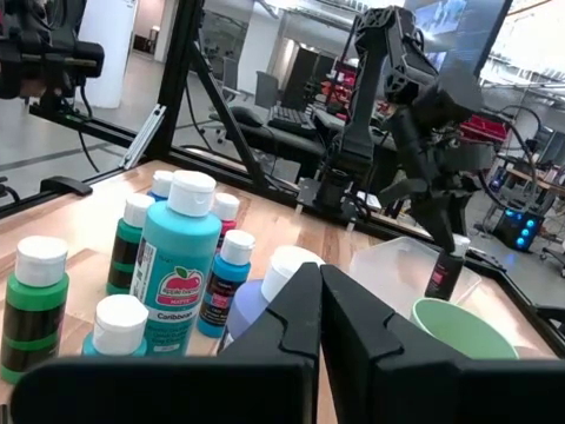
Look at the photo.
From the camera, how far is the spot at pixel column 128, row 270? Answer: 353mm
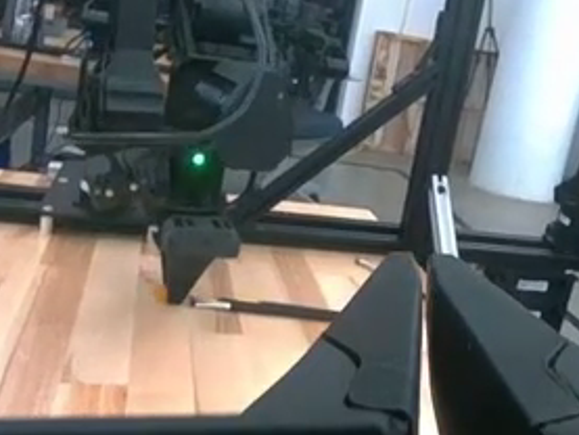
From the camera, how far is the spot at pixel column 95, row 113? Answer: 684mm
